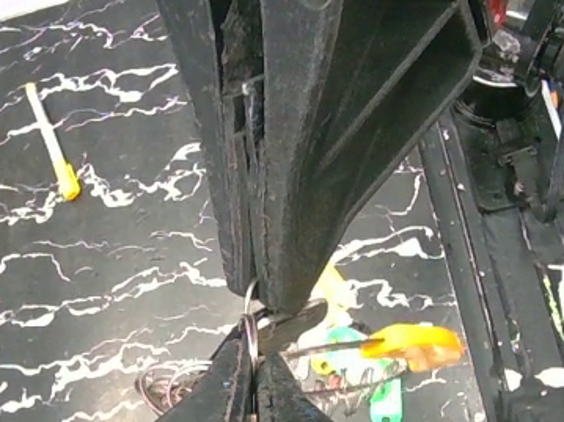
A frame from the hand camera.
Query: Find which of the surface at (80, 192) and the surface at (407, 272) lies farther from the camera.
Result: The surface at (80, 192).
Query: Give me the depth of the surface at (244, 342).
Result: Approx. 139 millimetres.
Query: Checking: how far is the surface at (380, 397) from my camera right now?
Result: Approx. 434 millimetres.
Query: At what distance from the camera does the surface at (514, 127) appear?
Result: Approx. 492 millimetres.
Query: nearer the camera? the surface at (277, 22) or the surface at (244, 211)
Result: The surface at (277, 22).
